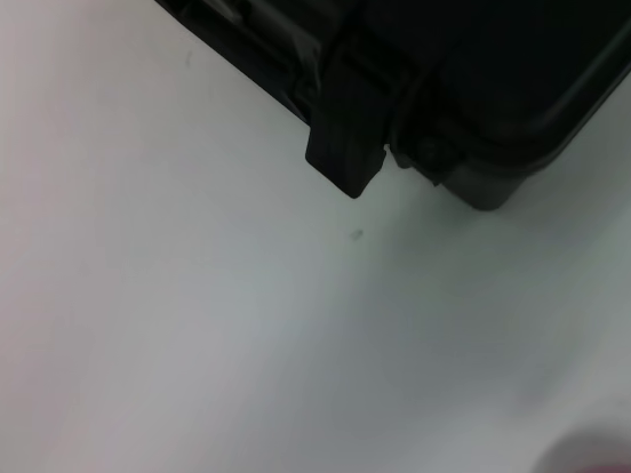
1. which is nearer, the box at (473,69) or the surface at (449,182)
The box at (473,69).
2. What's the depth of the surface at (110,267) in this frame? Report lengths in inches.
12.6in.
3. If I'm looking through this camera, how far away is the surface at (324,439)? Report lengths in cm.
29.9cm.
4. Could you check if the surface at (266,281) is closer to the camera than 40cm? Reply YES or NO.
YES.
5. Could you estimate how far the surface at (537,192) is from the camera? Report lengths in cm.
29.8cm.
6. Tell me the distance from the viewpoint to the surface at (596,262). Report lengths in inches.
11.6in.
